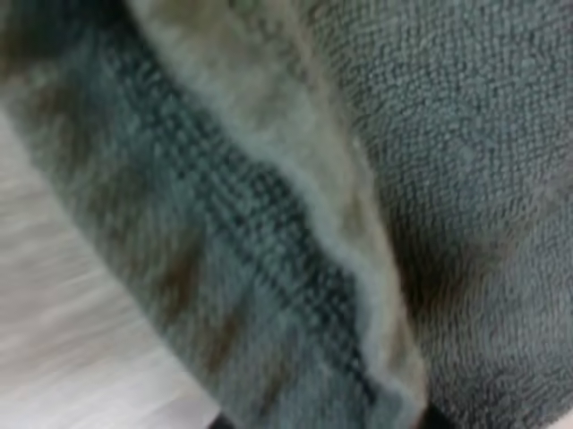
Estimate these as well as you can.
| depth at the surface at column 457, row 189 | 5 inches |
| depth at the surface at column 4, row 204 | 4 inches |
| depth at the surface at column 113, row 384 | 5 inches |
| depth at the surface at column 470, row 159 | 5 inches |
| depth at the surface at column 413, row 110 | 4 inches |
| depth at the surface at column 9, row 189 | 4 inches |
